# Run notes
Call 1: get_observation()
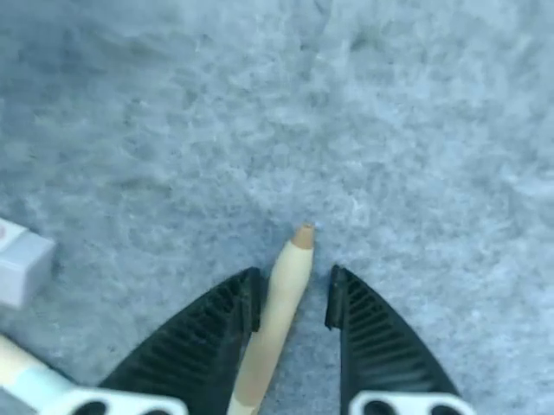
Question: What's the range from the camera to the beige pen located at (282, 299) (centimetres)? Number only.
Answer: 11.8

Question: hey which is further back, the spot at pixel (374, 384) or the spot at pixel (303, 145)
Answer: spot at pixel (303, 145)

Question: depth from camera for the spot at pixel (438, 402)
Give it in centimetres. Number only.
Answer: 7.4

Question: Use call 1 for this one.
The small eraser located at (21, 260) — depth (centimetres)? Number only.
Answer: 10.5

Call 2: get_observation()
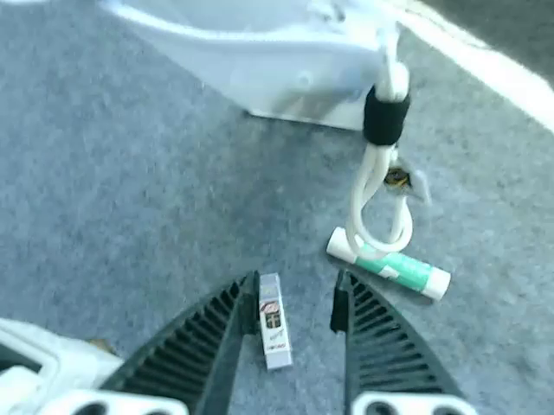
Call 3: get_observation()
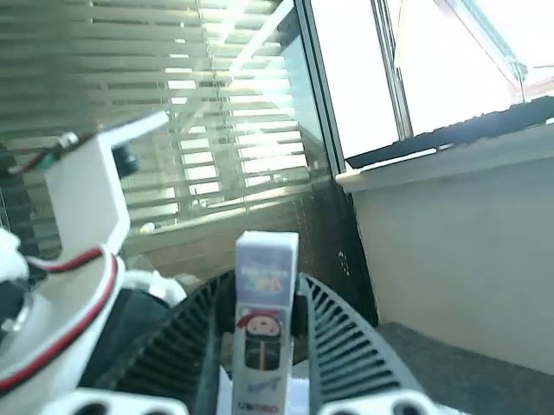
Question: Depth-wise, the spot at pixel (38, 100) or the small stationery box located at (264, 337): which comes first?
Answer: small stationery box located at (264, 337)

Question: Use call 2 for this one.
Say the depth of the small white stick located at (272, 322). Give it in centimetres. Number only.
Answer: 25.3

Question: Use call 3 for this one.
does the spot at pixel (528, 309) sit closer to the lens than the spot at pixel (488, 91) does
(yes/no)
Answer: Yes.

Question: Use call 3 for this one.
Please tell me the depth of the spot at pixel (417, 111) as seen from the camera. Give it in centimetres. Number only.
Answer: 80.8

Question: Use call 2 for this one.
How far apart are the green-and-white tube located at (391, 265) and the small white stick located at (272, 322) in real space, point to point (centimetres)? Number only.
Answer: 8.7

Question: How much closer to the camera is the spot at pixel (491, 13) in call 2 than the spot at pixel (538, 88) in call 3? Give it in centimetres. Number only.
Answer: 47.1

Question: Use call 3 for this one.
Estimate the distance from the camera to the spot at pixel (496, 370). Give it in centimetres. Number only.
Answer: 49.2

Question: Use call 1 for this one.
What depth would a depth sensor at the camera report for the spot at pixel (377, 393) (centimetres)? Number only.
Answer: 7.7

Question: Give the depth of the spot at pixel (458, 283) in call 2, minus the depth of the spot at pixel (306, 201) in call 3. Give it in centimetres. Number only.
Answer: -44.0

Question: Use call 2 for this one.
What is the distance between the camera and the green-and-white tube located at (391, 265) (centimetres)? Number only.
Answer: 26.4

